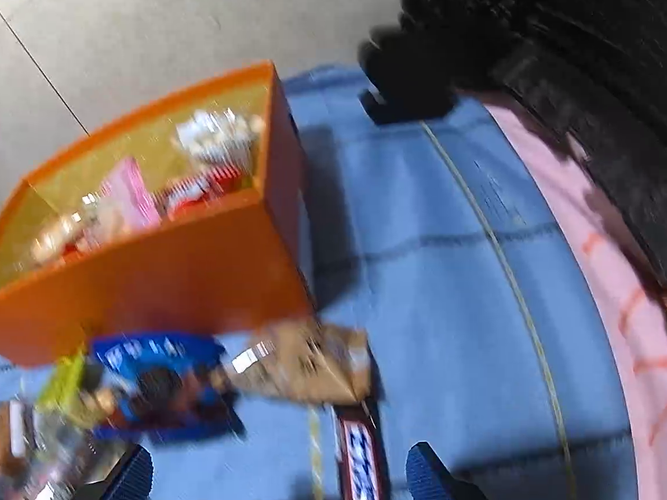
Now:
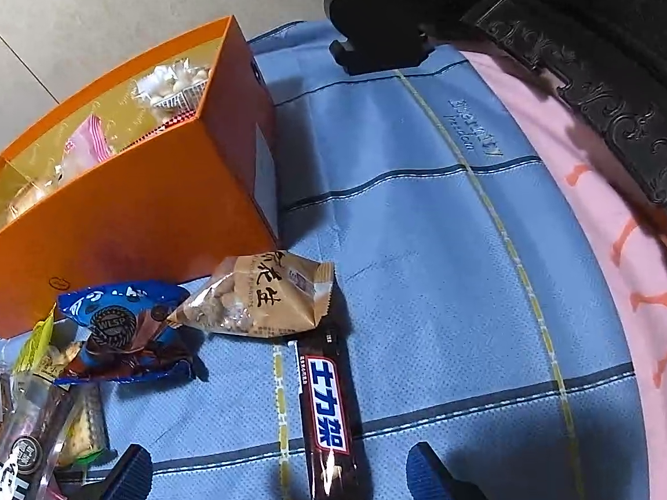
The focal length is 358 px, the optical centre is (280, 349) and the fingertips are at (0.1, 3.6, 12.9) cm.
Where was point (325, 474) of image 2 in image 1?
out of view
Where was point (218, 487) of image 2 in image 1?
out of view
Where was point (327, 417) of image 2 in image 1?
[362, 480]
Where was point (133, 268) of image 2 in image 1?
[167, 318]
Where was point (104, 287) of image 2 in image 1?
[140, 337]
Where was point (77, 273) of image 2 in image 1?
[108, 317]
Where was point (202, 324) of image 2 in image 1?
[246, 388]
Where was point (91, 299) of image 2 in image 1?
[130, 352]
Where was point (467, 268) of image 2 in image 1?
[489, 339]
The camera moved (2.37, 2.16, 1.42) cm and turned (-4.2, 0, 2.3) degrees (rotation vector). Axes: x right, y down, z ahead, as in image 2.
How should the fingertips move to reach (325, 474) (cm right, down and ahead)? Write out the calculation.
Same point in image 1: out of view, so can't triangulate
Estimated depth: about 15.8 cm
Right of the camera: about 2.1 cm
Down from the camera: about 5.8 cm
From the fingertips = (right, down, depth) - fingertips = (2.1, 5.8, 15.8) - (0.1, 3.6, 12.9) = (2.0, 2.2, 2.9) cm
If I closed now, would that point be between the fingertips? no
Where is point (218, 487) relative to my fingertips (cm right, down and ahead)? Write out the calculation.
Same point in image 1: out of view, so can't triangulate
Estimated depth: about 19.1 cm
Right of the camera: about -3.6 cm
Down from the camera: about 7.9 cm
From the fingertips = (right, down, depth) - fingertips = (-3.6, 7.9, 19.1) - (0.1, 3.6, 12.9) = (-3.7, 4.3, 6.2) cm
If I closed now, would that point be between the fingertips? no
